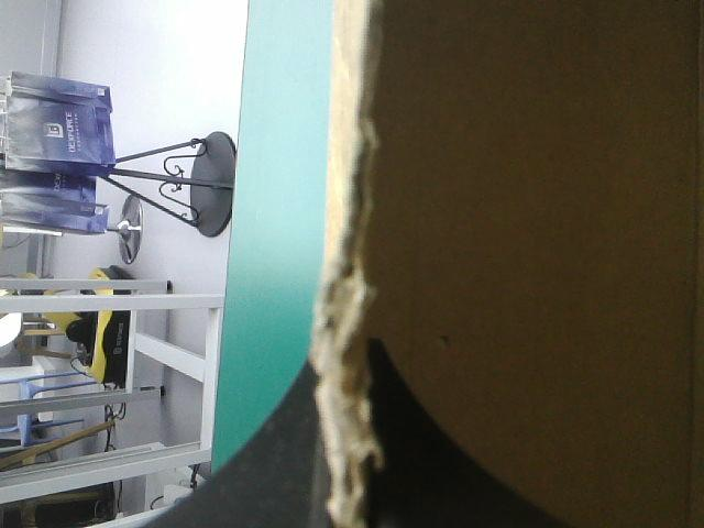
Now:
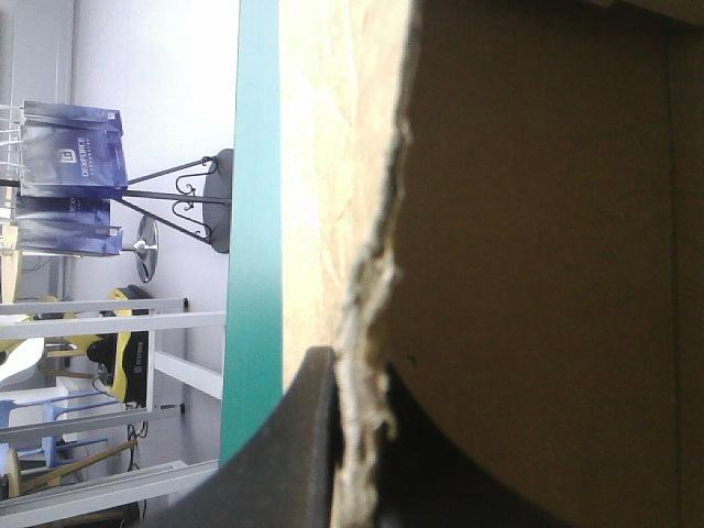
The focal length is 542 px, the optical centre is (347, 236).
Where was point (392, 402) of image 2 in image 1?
on the gripper
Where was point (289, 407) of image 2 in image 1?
on the gripper
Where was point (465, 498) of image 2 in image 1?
on the gripper
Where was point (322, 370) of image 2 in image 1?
on the gripper
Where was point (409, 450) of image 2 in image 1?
on the gripper
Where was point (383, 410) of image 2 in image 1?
on the gripper
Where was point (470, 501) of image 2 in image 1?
on the gripper
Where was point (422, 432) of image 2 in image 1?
on the gripper
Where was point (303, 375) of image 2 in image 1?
on the gripper
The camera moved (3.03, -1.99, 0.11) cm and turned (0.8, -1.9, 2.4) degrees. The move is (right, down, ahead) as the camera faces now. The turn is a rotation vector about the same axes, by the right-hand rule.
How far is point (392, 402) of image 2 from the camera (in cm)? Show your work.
Match in image 1: it moves with the camera, so can't triangulate
Estimated depth: about 8.9 cm
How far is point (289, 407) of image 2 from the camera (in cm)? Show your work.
Match in image 1: it moves with the camera, so can't triangulate
Estimated depth: about 8.8 cm
